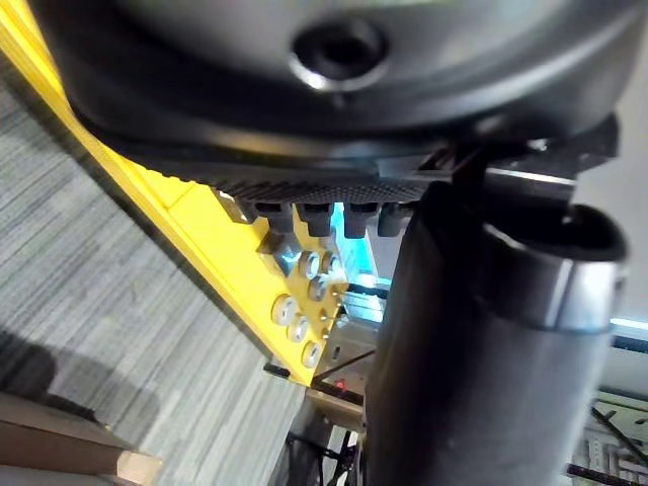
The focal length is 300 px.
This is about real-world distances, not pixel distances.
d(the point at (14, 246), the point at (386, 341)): 81 centimetres
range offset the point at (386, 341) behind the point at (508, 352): 3 centimetres
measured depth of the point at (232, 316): 112 centimetres
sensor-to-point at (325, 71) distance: 5 centimetres
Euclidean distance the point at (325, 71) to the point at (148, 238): 89 centimetres
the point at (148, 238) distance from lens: 79 centimetres
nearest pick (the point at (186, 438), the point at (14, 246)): The point at (14, 246)
